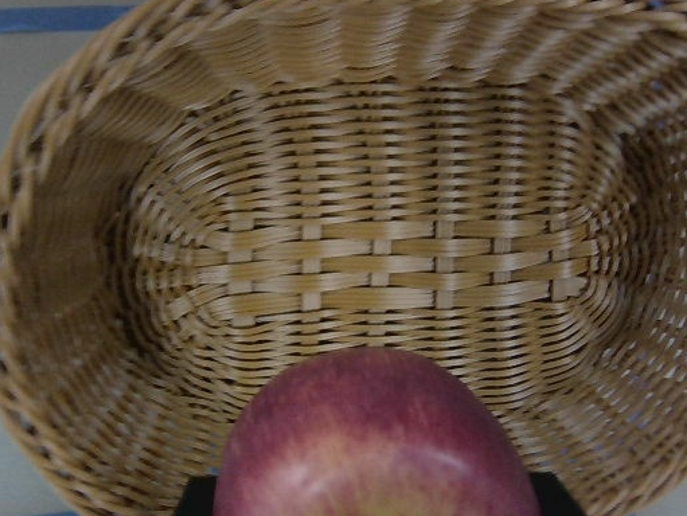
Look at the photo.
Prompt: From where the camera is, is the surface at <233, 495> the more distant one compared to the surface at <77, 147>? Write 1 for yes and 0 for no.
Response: 0

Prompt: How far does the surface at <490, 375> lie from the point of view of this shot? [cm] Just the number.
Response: 33.4

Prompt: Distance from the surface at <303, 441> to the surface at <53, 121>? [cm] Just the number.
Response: 14.2

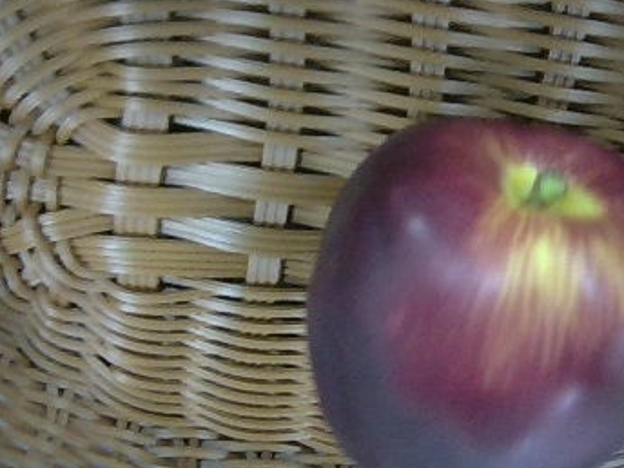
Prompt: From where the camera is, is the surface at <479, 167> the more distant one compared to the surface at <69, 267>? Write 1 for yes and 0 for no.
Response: 0

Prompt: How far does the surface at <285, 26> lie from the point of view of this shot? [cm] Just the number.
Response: 19.8

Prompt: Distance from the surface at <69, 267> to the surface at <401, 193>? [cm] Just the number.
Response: 10.8

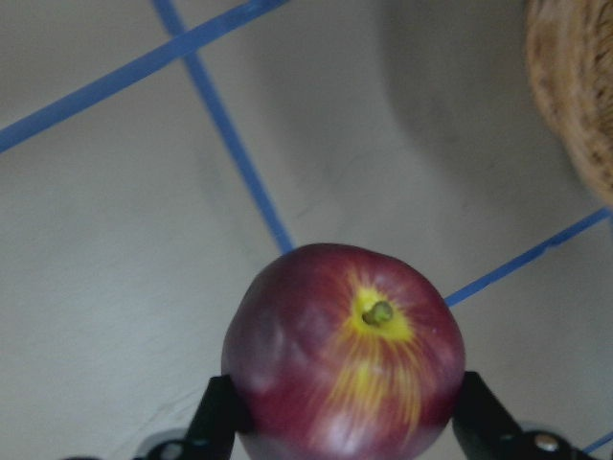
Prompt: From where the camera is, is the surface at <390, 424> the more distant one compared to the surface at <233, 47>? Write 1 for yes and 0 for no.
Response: 0

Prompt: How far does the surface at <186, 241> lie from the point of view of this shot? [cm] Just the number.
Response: 27.8

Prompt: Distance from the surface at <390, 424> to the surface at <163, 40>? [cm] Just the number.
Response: 22.1

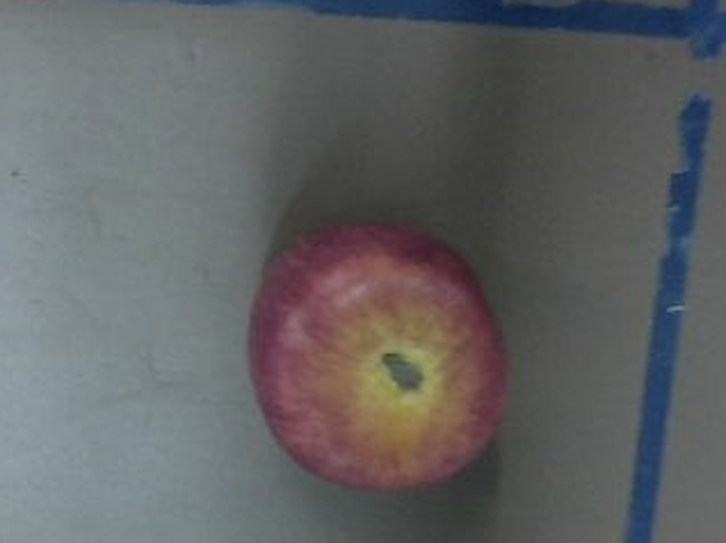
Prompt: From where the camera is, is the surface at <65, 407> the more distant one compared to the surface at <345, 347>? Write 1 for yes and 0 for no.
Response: 1

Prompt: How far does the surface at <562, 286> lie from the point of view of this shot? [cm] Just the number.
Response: 34.4

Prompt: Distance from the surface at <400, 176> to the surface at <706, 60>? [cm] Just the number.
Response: 10.1

